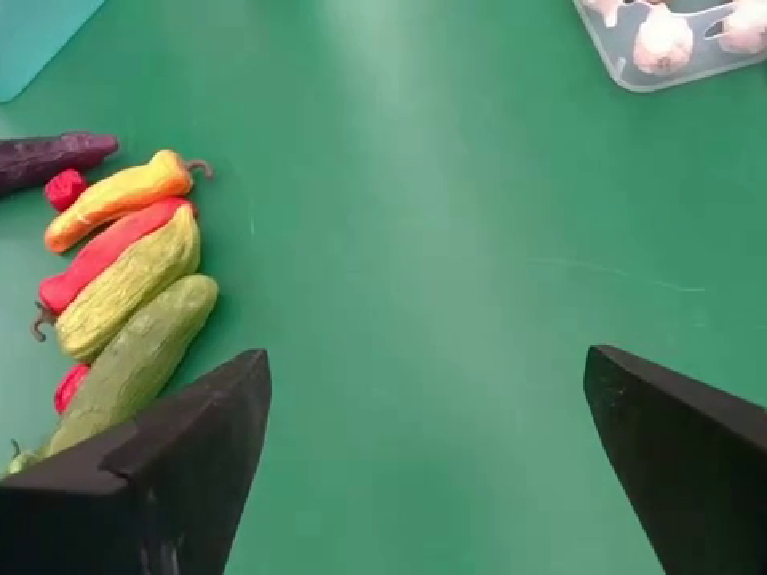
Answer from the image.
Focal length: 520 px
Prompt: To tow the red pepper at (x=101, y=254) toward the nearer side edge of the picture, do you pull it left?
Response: yes

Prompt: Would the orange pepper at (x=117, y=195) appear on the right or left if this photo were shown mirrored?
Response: right

